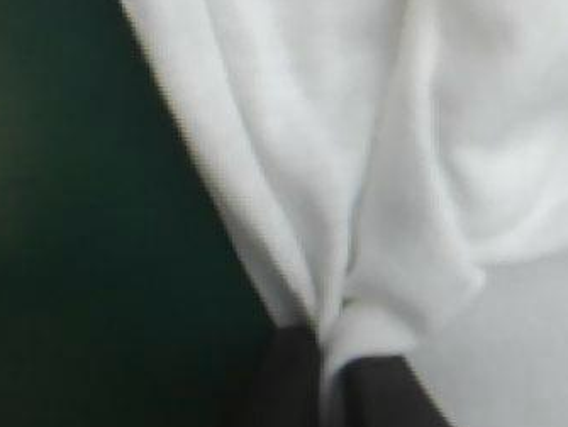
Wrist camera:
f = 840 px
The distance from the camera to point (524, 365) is 12.0 cm.
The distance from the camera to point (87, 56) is 10.7 cm.
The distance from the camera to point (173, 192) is 11.2 cm.
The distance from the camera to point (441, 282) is 11.2 cm.
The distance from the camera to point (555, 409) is 12.2 cm.
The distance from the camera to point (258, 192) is 11.0 cm.
